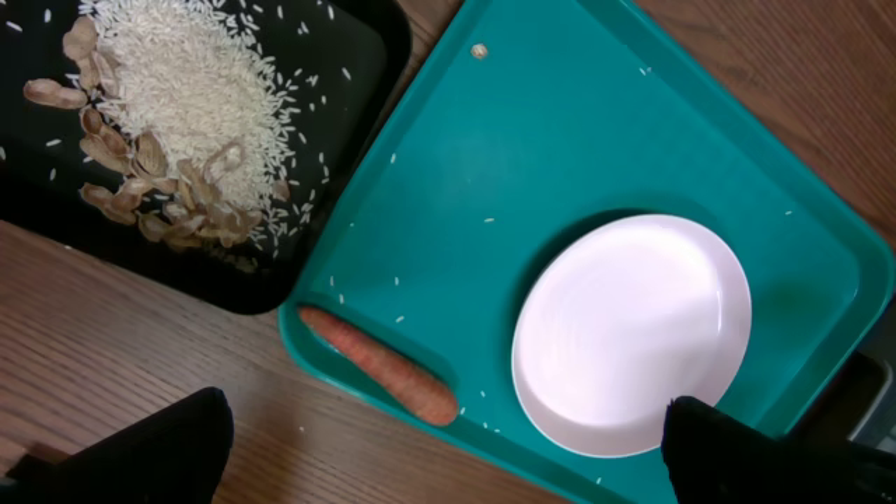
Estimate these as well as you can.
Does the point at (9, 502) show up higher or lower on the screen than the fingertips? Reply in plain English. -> In the frame, the point at (9, 502) appears lower than the fingertips.
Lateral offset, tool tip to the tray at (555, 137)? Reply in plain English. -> In the left-right direction, the tray at (555, 137) is displaced from the claw by 6.9 cm right.
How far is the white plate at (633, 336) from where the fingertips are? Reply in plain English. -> The white plate at (633, 336) is located 28.5 cm from the end effector's fingertips.
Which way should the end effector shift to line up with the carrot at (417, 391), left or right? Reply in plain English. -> With respect to the fingers, the carrot at (417, 391) is located on the left.
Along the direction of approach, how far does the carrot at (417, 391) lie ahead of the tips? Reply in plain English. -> The along-axis distance from the fingertips to the carrot at (417, 391) works out to 15.5 cm.
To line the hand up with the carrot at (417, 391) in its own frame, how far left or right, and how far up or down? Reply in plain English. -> To center the carrot at (417, 391) on the tool axis, the gripper moves 2.0 cm left and 13.8 cm down.
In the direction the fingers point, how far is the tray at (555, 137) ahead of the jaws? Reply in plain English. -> The tray at (555, 137) lies ahead of the gripper tips, along the gripper axis, by 22.6 cm.
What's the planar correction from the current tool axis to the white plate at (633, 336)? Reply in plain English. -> To center the white plate at (633, 336) on the tool axis, the gripper moves 13.9 cm right and 13.4 cm down.
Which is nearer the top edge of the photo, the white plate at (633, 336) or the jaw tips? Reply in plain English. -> The white plate at (633, 336) is nearer the top of the photo than the jaw tips.
